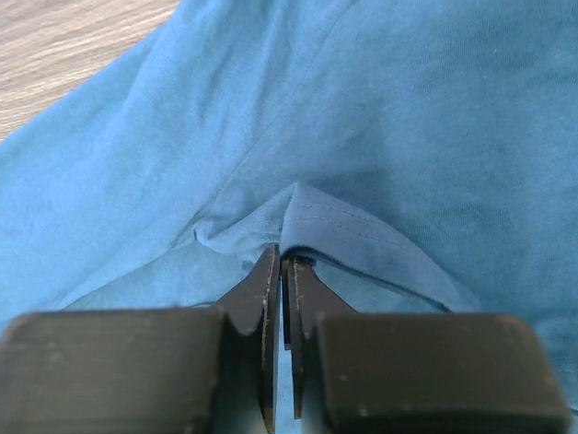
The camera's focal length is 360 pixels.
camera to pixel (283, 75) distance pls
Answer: 7.1 inches from the camera.
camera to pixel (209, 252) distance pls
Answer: 8.1 inches from the camera.
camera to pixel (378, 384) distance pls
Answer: 1.2 inches from the camera.
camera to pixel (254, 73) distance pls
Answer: 7.4 inches from the camera.
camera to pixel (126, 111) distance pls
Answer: 8.1 inches from the camera.
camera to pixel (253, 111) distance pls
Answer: 7.4 inches from the camera.
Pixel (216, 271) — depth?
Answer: 8.1 inches or so.
